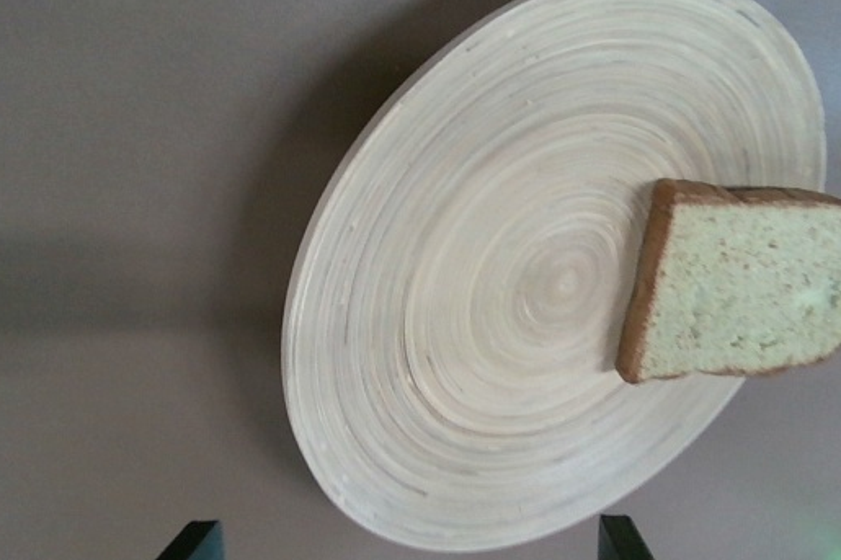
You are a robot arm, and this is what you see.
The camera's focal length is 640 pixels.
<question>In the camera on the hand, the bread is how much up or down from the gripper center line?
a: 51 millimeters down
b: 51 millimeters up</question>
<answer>b</answer>
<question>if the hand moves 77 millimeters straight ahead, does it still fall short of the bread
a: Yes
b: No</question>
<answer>a</answer>
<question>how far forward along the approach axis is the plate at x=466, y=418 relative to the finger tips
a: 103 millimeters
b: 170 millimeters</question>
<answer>b</answer>
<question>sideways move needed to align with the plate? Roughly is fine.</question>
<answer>16 millimeters right</answer>
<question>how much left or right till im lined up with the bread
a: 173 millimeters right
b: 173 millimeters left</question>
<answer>a</answer>
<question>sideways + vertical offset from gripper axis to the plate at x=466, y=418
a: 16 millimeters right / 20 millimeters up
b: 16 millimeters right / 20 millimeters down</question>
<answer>b</answer>
